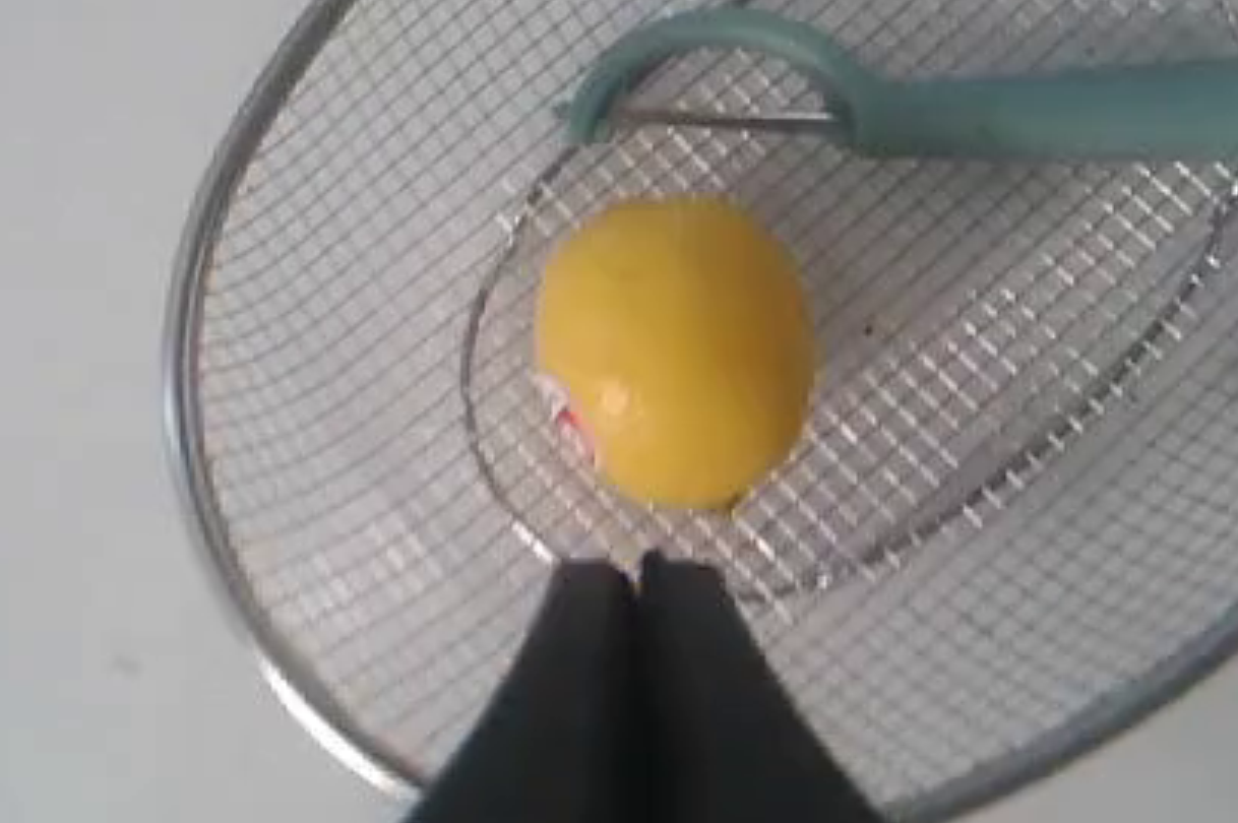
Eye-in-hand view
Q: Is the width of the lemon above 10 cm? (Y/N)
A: N
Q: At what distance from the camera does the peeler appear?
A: Maybe 33.2 cm.
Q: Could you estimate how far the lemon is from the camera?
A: It's about 29.1 cm away.
